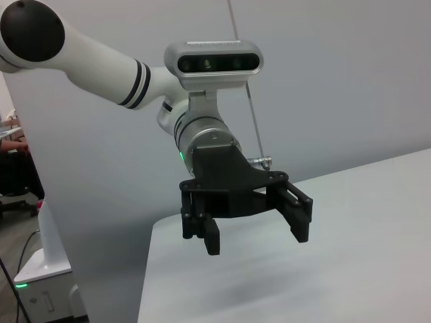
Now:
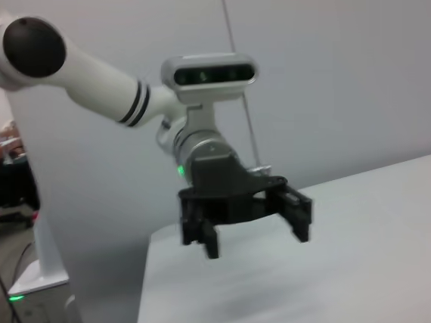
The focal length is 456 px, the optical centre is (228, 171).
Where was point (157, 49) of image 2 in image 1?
[158, 34]
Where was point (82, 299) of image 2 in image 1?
[84, 288]
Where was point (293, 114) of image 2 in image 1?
[297, 101]
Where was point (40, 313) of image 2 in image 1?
[44, 301]
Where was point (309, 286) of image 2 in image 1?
[312, 275]
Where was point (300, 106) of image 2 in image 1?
[304, 92]
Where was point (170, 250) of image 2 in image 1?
[172, 238]
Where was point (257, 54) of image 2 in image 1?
[260, 39]
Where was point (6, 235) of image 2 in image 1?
[11, 224]
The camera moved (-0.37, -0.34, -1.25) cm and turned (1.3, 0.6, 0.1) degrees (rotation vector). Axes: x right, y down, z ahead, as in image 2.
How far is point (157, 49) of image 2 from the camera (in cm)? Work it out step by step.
In image 1: (158, 34)
Lens distortion: small
Corrected for the turn = (158, 34) rotated by (-1.3, -0.6, -0.1) degrees = (153, 45)
Parallax in x = 153 - 157 = -4 px, too small to triangulate
Depth ≈ 80.6 cm
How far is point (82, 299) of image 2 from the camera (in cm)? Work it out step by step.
In image 1: (84, 288)
Lens distortion: small
Corrected for the turn = (84, 288) rotated by (-1.3, -0.6, -0.1) degrees = (78, 300)
Parallax in x = 78 - 82 = -4 px, too small to triangulate
Depth ≈ 85.8 cm
